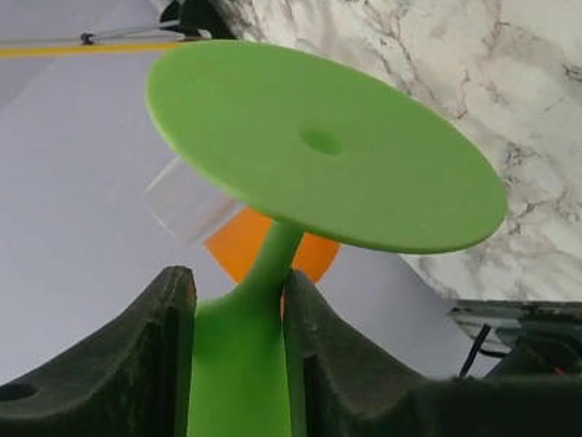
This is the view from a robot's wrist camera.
Of the spot at pixel <528, 85> and the spot at pixel <420, 311>, the more distant from the viewpoint is the spot at pixel <420, 311>.
Between the spot at pixel <24, 112> and the spot at pixel <420, 311>, the distance is 28.5 inches.
The z-distance from the camera to the spot at pixel <204, 405> is 5.4 inches.
Of the spot at pixel <66, 317> and the spot at pixel <269, 380>, the one in front from the camera's view is the spot at pixel <269, 380>.
The 3D distance between the spot at pixel <204, 405> and the spot at pixel <19, 13> comes to 33.3 inches.
The real-world distance between the spot at pixel <269, 380> and the spot at pixel <528, 85> is approximately 7.5 inches.
